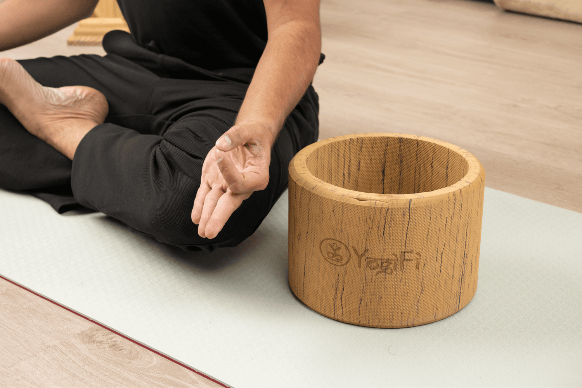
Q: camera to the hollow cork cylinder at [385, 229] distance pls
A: 0.884 m.
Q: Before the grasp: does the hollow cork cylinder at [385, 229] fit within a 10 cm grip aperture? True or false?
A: False.
